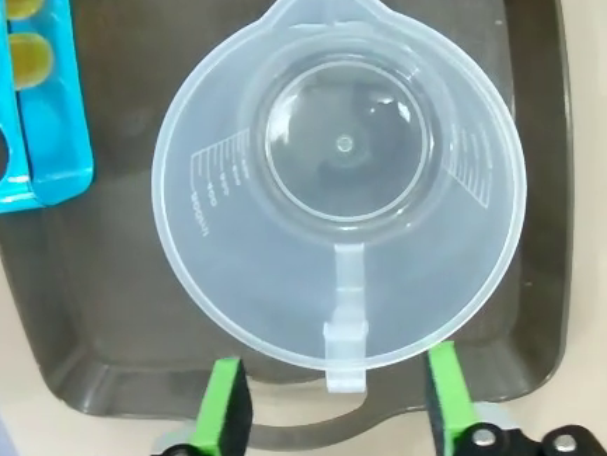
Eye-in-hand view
Does pixel (16, 250) fall at a range of less than 30 cm from the camera? Answer: Yep.
Is pixel (32, 191) more in the foreground than the jug at (341, 167)? Answer: Yep.
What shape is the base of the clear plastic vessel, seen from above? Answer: A circle
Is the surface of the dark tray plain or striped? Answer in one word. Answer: Plain
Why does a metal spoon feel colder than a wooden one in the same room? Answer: Metal conducts heat away from your hand faster than wood does.
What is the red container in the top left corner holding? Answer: The container in the top left corner is blue, not red, and it holds round yellowish things.
